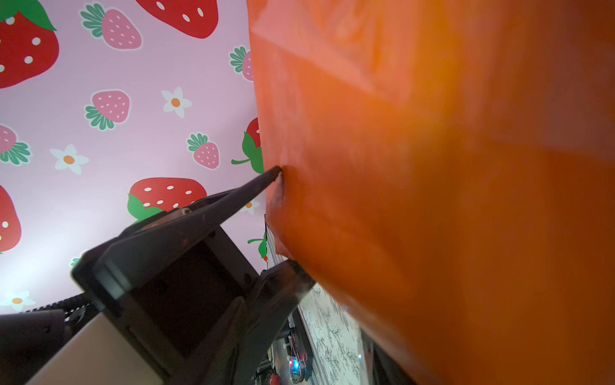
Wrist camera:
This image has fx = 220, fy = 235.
The spot at pixel <282, 314> or the spot at pixel <229, 99>, which one's closer? Tell me briefly.
The spot at pixel <282, 314>, I think.
distance camera the spot at pixel <242, 94>
Answer in a sentence.
The spot at pixel <242, 94> sits about 560 millimetres away.
Which of the spot at pixel <104, 210> and the spot at pixel <242, 196> is at the front, depth-wise? Answer in a sentence.
The spot at pixel <242, 196> is nearer the lens.
Give me the depth of the spot at pixel <358, 354>. Tell me briefly.
Around 63 millimetres.
